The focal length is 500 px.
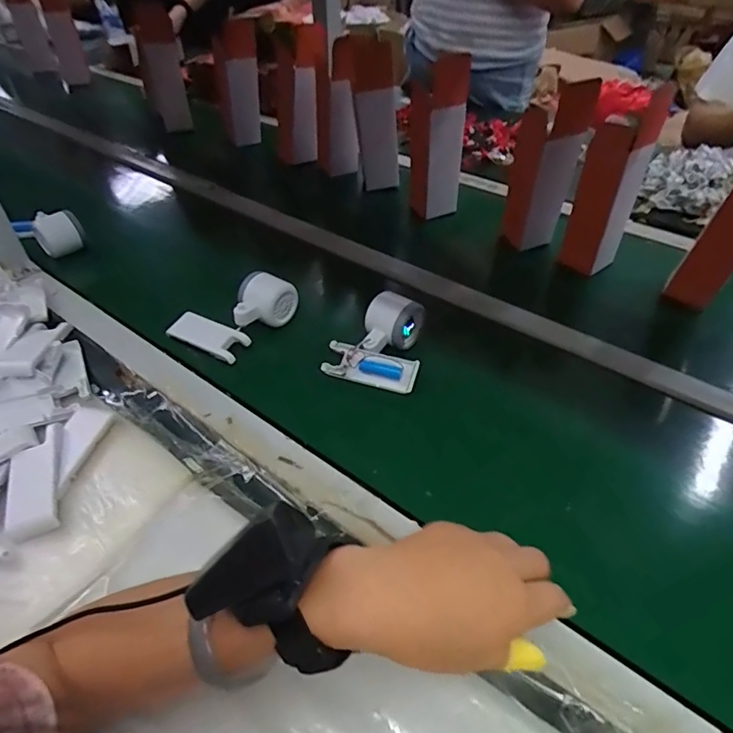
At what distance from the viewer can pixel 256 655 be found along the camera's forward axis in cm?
28.0

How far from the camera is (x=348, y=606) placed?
9.94 inches

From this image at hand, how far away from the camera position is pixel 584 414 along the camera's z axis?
2.426ft

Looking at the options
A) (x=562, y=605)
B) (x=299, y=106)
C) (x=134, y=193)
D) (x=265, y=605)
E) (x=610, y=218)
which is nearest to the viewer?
(x=265, y=605)

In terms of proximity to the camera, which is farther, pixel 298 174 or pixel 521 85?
pixel 521 85

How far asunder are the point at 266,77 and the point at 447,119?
65.1 centimetres

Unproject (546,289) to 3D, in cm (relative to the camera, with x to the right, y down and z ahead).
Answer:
(28.3, -12.1, 78.2)

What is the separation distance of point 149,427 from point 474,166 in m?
0.841

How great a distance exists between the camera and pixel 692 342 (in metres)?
0.708

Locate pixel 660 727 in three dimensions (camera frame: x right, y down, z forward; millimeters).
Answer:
(192, 235, 324)

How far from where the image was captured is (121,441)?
48.2 cm

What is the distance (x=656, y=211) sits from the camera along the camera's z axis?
87.4cm

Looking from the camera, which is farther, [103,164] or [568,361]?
[103,164]

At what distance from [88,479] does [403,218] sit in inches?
25.96

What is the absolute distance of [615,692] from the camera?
1.106ft

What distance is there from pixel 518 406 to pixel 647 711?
0.469m

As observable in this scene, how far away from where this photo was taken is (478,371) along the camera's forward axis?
755 millimetres

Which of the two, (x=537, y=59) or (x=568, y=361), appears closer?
(x=568, y=361)

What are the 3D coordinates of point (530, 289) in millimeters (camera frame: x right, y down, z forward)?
(258, -121, 785)

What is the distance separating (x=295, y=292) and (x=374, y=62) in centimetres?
44.3

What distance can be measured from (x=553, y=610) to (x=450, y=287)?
488 mm

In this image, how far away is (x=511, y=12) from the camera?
1199mm

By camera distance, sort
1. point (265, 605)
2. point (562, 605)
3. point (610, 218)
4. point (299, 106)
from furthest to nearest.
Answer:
point (299, 106) > point (610, 218) > point (562, 605) > point (265, 605)
